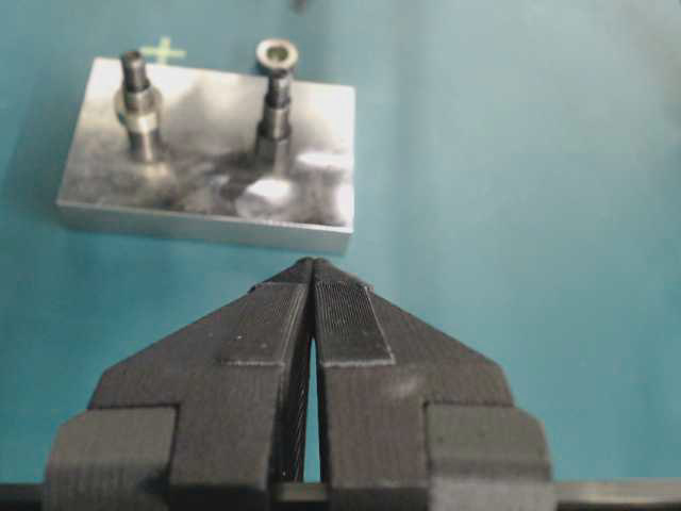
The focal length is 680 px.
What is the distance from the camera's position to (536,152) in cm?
42.2

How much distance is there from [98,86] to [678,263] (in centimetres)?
34.6

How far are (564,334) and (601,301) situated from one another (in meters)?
0.03

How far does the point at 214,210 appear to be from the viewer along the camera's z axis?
343 mm

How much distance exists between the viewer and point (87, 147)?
352 mm

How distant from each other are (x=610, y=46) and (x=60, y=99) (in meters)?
0.37

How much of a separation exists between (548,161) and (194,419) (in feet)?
1.25

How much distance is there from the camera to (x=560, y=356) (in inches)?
13.91

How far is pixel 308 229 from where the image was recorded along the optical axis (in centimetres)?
34.6

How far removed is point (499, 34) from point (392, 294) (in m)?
0.23

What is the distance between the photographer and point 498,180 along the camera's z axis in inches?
16.02

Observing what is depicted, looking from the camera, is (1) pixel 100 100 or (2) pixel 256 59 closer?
(1) pixel 100 100

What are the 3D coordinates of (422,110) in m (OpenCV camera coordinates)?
(0.060, -0.089, 0.427)

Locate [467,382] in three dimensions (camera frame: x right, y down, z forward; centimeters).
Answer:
(1.7, 1.6, 8.2)

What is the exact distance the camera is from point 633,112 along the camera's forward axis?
0.45 meters

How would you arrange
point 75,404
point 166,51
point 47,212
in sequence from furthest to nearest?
point 166,51, point 47,212, point 75,404

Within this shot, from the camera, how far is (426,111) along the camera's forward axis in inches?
16.82

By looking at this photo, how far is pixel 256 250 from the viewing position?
14.21 inches

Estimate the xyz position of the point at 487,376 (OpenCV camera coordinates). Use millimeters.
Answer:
(20, 15, 83)

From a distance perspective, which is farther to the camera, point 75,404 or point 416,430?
point 75,404

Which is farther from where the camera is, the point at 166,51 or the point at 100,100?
the point at 166,51

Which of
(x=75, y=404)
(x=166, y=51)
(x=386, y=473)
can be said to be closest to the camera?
(x=386, y=473)

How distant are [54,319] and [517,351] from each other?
23.3cm
